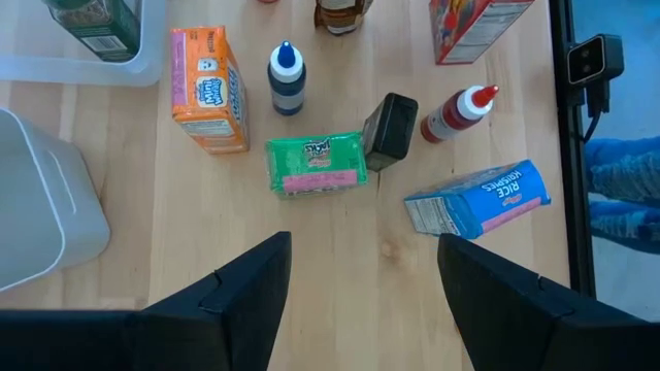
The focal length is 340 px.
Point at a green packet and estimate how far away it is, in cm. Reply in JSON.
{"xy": [317, 164], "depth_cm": 24.0}
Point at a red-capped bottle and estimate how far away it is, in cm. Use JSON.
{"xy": [464, 109], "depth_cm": 29.7}
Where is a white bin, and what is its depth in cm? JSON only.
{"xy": [37, 248], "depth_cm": 32.1}
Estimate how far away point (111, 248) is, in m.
0.333
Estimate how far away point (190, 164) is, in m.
0.351
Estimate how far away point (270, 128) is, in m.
0.366
